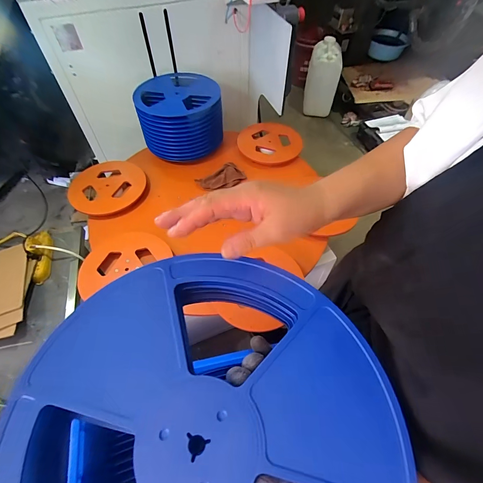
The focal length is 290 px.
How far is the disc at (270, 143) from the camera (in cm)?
121.1
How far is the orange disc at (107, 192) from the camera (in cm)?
107.5
